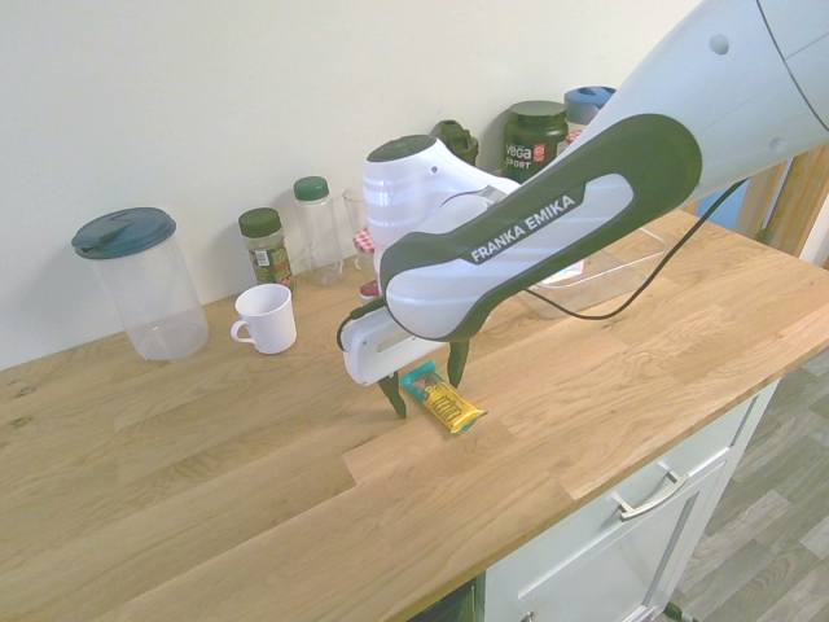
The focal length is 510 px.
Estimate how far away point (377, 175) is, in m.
0.47
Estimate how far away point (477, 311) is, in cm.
38.5
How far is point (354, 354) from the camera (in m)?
0.56
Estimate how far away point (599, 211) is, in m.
0.31
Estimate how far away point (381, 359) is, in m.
0.58
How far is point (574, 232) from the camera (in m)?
0.32
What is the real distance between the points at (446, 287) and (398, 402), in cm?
29.8
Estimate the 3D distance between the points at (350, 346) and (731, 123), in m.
0.40
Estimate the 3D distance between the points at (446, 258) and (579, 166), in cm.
11.3
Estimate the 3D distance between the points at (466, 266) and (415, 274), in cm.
4.3
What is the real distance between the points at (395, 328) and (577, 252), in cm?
27.6
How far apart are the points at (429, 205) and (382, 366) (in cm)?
20.1
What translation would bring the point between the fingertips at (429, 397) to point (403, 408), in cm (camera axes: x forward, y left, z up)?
-3.7, 3.4, -0.9
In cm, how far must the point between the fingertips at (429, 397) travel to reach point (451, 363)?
5.6
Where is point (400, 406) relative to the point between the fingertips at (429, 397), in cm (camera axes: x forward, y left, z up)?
-4.3, 3.8, -0.4
